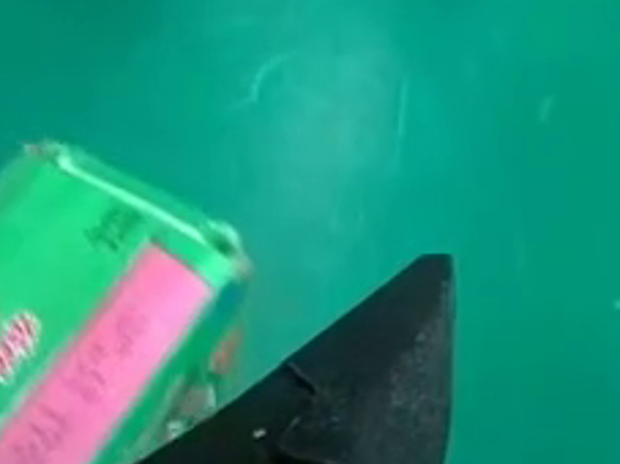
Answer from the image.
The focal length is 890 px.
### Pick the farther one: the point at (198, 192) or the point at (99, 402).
The point at (198, 192).

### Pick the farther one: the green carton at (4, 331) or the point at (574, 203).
The point at (574, 203).

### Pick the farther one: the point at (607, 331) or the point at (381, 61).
The point at (381, 61).

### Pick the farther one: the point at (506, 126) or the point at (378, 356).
The point at (506, 126).

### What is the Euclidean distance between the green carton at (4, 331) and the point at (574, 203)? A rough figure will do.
9 in.

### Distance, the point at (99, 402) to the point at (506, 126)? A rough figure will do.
9 in.

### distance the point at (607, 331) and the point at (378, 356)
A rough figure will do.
9 in.

